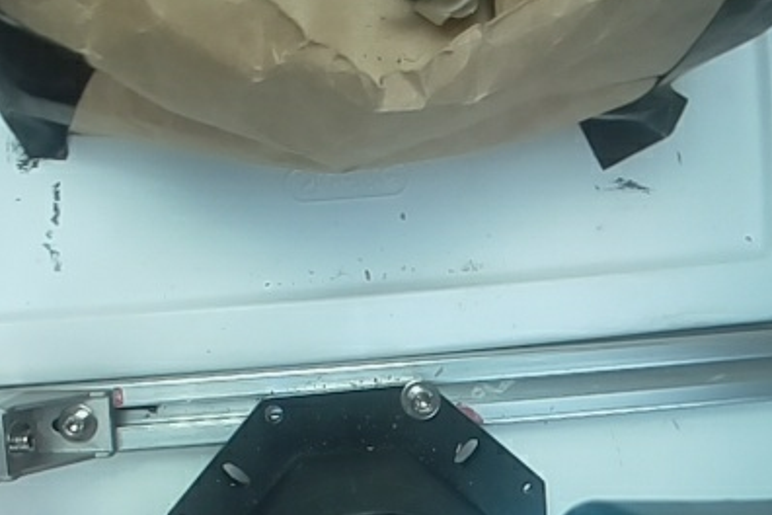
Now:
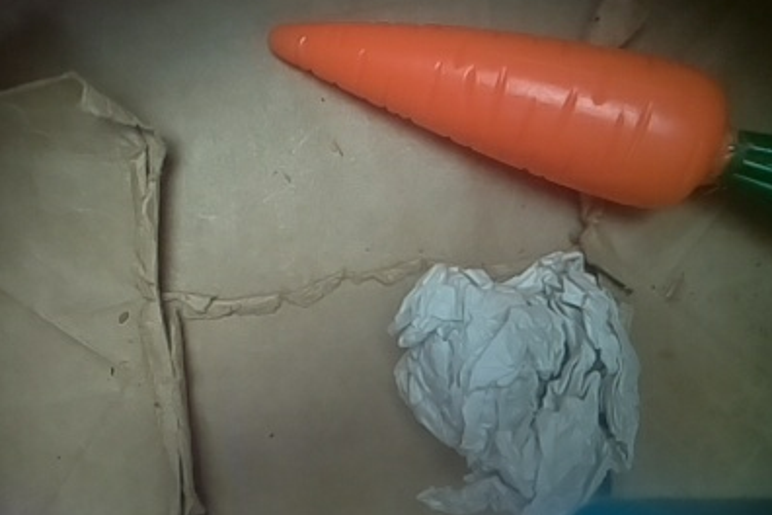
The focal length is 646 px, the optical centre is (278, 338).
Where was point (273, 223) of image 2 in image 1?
out of view
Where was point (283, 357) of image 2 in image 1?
out of view
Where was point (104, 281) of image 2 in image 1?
out of view
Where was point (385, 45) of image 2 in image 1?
out of view
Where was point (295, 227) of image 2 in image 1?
out of view
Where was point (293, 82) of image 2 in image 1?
out of view
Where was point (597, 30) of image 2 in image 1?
out of view
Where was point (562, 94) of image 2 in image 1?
out of view
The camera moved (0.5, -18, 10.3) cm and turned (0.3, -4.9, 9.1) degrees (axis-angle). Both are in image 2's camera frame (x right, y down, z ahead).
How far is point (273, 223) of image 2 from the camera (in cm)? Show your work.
Same point in image 1: out of view, so can't triangulate
Estimated depth ≈ 16.0 cm
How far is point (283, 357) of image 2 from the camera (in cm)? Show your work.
Same point in image 1: out of view, so can't triangulate
Estimated depth ≈ 16.3 cm
